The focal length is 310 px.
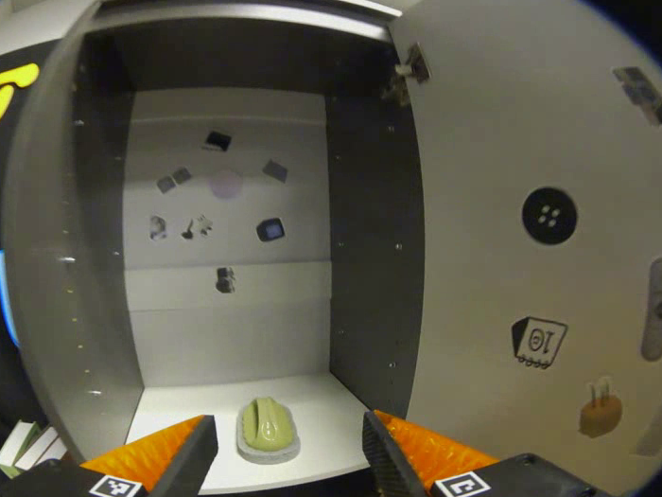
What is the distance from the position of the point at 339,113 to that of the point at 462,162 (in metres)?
0.32

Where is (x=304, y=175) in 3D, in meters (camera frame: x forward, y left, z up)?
(0.545, 0.045, 0.154)

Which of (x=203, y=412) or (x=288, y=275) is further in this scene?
(x=288, y=275)

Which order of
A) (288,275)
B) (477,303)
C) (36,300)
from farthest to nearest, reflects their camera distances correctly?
(288,275)
(477,303)
(36,300)

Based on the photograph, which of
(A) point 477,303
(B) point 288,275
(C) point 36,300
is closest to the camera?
(C) point 36,300

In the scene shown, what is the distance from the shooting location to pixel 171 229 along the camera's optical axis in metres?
0.45

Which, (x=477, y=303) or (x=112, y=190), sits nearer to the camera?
(x=477, y=303)

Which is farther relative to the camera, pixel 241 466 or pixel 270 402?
pixel 270 402

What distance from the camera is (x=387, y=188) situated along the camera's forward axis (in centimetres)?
37.5

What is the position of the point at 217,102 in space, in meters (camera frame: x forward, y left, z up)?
(0.468, 0.195, 0.310)

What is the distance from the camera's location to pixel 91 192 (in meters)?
0.27

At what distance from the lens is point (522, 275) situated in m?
0.19

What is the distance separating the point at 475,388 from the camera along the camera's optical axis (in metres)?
0.22

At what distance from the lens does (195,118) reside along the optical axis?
454 mm

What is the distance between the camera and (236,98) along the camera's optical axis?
0.48 meters

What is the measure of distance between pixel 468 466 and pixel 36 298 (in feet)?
0.94

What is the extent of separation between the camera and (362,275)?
0.44m

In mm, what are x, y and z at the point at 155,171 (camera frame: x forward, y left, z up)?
(430, 285, 154)

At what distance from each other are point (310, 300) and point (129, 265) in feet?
1.09

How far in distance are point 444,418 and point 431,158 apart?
294 mm

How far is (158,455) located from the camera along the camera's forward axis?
75mm

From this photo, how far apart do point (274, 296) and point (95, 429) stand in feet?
1.25

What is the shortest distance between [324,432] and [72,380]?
0.33 metres
